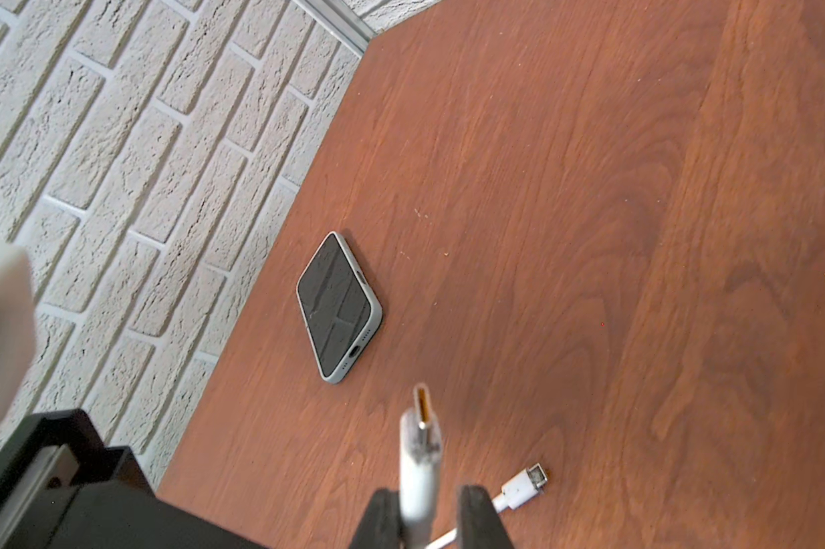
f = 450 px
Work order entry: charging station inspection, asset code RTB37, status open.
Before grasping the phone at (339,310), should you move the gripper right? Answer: no
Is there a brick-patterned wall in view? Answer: Yes, there is.
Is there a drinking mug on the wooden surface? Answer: No, there is no mug visible on the surface.
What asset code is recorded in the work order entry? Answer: RTB37
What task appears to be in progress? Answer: Plugging a cable into a phone
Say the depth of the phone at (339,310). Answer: 0.396 meters
